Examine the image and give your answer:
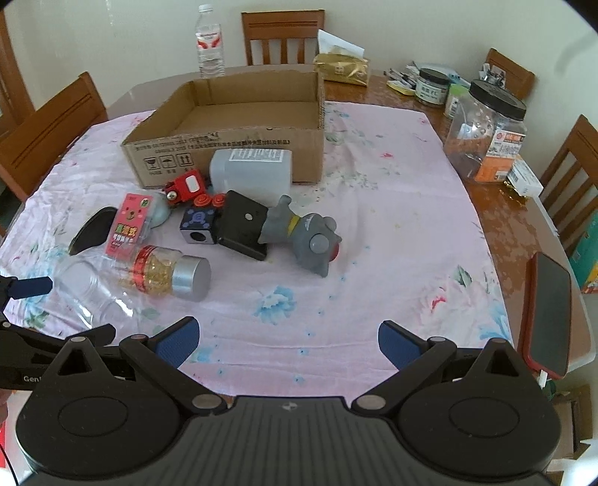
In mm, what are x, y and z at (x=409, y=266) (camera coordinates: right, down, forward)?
(119, 10, 262)

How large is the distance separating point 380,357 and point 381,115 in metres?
0.429

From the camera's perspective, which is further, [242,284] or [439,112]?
[439,112]

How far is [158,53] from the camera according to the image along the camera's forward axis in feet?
3.518

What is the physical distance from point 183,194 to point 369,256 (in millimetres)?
207

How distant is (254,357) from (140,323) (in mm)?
116

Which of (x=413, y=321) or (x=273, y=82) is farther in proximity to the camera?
(x=273, y=82)

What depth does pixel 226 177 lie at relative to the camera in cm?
27.2

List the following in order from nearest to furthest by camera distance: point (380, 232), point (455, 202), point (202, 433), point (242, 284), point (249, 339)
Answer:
point (202, 433), point (249, 339), point (242, 284), point (380, 232), point (455, 202)

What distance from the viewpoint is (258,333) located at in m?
0.228

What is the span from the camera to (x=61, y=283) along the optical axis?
0.210 meters

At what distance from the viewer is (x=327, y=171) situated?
1.139ft

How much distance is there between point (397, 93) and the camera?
536mm

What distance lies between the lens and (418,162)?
0.365 m

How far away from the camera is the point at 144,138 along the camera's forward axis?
0.328 meters

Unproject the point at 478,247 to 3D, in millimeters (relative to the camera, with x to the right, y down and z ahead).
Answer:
(221, -11, 273)

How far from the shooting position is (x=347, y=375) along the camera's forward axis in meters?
0.203

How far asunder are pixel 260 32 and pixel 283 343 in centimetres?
135.6

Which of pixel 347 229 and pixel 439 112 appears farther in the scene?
pixel 439 112

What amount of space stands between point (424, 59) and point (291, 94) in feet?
3.881

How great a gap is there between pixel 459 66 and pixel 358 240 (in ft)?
5.012

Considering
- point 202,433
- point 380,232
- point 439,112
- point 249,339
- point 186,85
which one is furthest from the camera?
point 439,112

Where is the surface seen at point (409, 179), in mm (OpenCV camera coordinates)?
(159, -103, 340)
